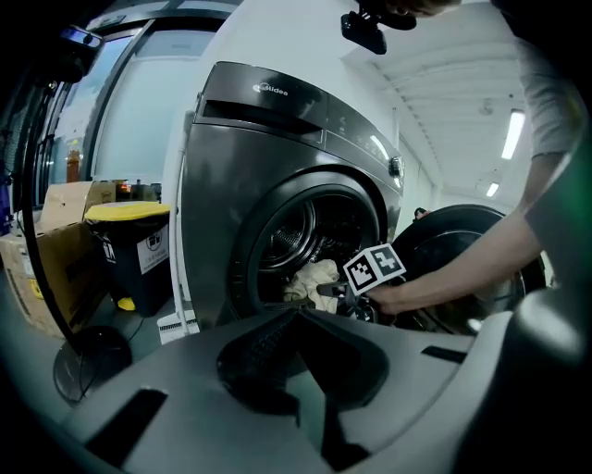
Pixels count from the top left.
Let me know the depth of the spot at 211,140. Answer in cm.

14.9cm, roughly.

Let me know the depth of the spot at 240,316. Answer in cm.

25.1cm, roughly.

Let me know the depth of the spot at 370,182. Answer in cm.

29.3cm, roughly.

